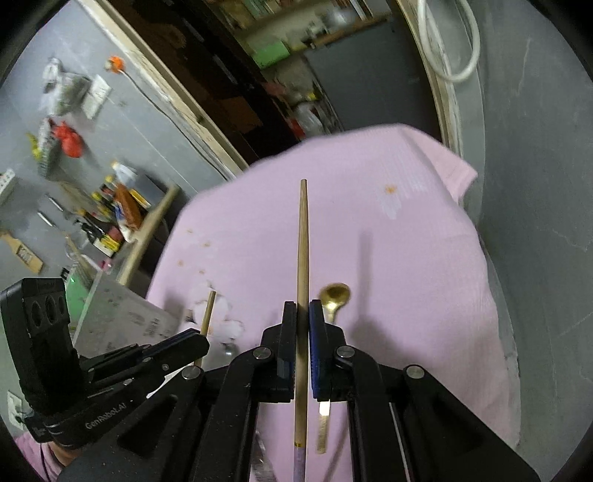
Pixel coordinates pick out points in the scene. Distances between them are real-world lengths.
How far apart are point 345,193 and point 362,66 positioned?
0.805 metres

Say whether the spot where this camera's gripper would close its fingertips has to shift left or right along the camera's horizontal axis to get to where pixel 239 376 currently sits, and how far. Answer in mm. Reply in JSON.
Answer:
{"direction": "left", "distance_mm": 20}

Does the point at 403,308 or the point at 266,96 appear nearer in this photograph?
the point at 403,308

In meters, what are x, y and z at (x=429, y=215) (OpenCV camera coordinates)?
(0.122, -0.033, 0.185)

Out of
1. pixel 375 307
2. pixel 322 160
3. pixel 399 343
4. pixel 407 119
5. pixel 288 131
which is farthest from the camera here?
pixel 288 131

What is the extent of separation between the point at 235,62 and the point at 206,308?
142.8 centimetres

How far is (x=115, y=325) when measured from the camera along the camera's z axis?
197 mm

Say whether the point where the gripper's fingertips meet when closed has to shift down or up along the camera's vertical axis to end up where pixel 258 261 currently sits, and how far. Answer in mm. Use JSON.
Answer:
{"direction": "up", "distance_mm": 23}

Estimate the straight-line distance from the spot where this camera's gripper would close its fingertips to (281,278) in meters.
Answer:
0.104

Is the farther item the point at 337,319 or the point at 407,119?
the point at 407,119

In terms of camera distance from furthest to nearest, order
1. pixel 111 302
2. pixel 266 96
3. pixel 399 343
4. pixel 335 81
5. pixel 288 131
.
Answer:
1. pixel 288 131
2. pixel 266 96
3. pixel 335 81
4. pixel 111 302
5. pixel 399 343

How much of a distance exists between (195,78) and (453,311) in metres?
0.873

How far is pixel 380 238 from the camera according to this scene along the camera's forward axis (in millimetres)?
199

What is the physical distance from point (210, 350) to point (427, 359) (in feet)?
0.701

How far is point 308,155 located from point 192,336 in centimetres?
29.0

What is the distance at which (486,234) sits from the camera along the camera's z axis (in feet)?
2.451

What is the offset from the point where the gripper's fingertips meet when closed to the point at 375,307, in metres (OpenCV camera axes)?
(0.059, 0.008, 0.038)

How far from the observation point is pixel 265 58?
1.183 metres

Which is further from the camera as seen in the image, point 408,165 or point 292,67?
point 292,67

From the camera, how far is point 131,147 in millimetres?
596

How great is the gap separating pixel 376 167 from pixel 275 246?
6.12 inches

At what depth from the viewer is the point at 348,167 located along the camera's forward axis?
27.8 centimetres

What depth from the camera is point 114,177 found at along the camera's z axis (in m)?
0.684

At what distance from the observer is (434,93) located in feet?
1.534

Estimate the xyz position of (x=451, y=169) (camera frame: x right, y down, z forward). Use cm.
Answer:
(25.6, -13.6, 30.0)

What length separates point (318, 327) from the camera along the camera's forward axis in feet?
0.321

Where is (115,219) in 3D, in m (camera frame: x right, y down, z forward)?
(-0.785, -0.135, 0.748)
